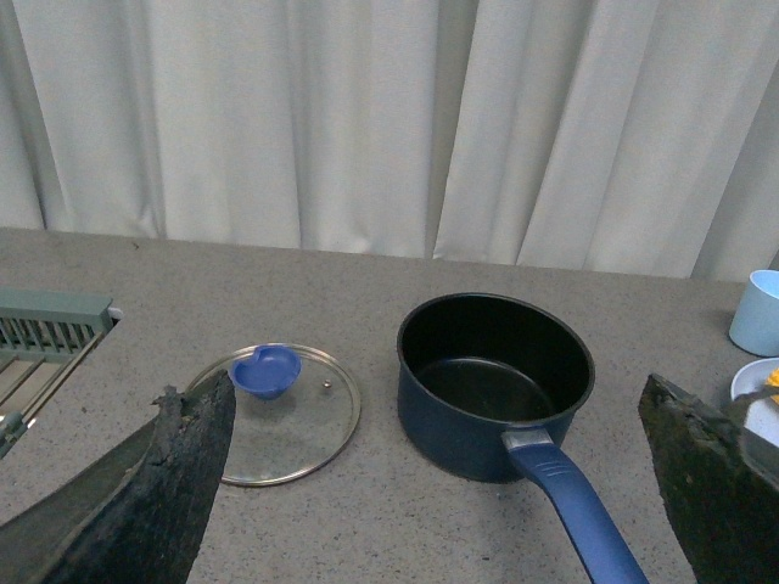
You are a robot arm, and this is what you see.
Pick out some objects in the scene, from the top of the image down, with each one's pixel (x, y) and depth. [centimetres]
- white curtain: [642, 136]; 61.7 cm
- light blue cup: [755, 325]; 56.8 cm
- gray dish rack: [44, 335]; 61.7 cm
- dark blue saucepan: [492, 387]; 49.6 cm
- white plate: [762, 419]; 48.2 cm
- glass pot lid: [289, 434]; 43.5 cm

